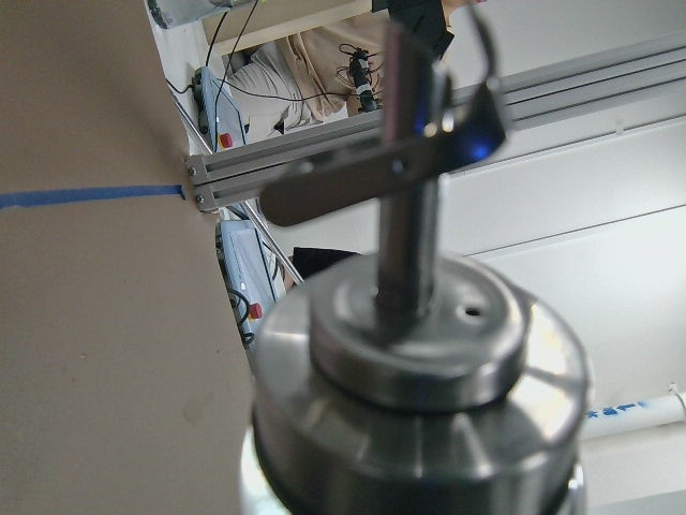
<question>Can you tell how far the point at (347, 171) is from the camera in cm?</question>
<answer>12.3 centimeters</answer>
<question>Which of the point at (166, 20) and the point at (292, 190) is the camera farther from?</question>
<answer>The point at (166, 20)</answer>
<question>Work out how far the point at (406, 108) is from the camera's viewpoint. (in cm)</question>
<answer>11.8 centimeters</answer>
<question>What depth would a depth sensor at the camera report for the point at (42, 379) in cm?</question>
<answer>29.8 centimeters</answer>
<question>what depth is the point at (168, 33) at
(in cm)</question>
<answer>93.8 centimeters</answer>
